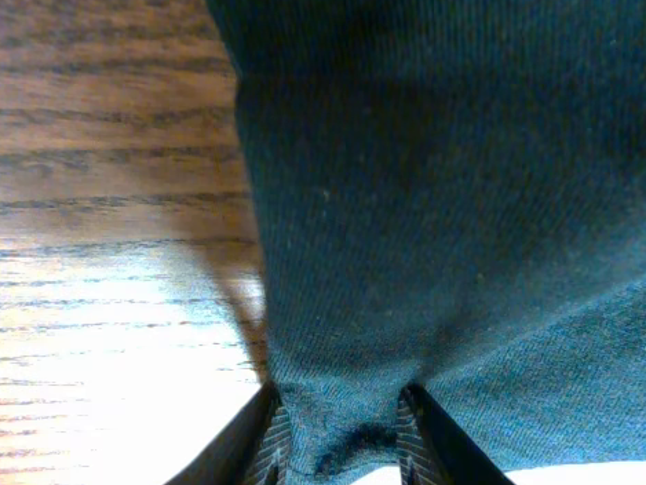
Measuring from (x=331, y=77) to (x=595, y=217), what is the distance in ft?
0.139

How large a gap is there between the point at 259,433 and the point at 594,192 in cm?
6.1

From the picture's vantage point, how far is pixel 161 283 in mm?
73

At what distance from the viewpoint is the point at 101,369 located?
0.278 ft

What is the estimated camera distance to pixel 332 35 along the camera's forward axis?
2.04 inches

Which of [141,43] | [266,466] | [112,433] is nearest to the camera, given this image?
[141,43]

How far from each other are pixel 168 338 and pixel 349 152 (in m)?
0.048

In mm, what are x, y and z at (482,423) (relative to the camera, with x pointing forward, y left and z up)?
(101, -37, -42)

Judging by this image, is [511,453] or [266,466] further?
[511,453]

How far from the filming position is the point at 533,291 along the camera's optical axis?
0.071 m

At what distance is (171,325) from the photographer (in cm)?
8.0

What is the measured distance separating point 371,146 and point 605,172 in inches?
1.30

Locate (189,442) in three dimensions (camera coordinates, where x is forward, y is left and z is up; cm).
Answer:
(10.4, 3.0, -4.6)

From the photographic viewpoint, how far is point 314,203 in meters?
0.063

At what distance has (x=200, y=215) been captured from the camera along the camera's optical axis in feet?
0.217

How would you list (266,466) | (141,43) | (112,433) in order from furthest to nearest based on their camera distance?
1. (112,433)
2. (266,466)
3. (141,43)

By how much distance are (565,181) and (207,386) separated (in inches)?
2.95

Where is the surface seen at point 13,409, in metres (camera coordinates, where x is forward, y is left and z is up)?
(0.089, 0.060, -0.033)

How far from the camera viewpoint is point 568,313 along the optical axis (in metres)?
0.080

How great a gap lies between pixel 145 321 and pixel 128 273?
0.011 m

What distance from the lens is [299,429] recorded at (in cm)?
9.3

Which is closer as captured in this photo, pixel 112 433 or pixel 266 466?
pixel 266 466

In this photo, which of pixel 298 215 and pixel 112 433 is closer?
pixel 298 215
